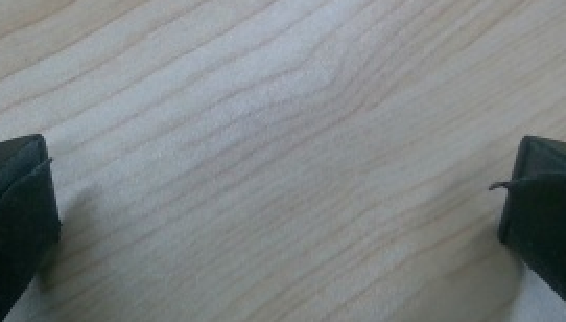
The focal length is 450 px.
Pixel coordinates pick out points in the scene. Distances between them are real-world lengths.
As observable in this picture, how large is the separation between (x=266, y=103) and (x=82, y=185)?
1.80 inches

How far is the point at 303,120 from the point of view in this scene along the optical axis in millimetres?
107

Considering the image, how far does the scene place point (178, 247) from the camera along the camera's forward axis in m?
0.093

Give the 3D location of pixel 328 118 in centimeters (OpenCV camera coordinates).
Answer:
(1.0, -1.0, 10.8)

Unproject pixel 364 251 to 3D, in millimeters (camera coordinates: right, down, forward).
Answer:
(17, 19, 96)

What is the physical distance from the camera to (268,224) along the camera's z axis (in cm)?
9.6

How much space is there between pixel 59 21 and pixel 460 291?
0.373ft

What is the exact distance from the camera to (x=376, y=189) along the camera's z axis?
0.102 metres

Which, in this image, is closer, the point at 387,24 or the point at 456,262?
the point at 456,262

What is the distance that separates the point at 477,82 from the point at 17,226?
0.345 ft

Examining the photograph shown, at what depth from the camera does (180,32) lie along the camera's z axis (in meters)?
0.114

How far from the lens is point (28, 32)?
0.110 meters

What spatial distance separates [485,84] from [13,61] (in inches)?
4.59

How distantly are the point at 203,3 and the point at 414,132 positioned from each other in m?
0.063

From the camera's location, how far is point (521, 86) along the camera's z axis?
0.115 meters

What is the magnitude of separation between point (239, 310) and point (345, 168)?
0.038m

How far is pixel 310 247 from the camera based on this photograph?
95 mm

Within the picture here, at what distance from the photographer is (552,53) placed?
0.120 metres

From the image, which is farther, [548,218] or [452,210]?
[452,210]

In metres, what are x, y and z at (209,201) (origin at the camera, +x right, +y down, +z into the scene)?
(-0.016, 0.009, 0.097)
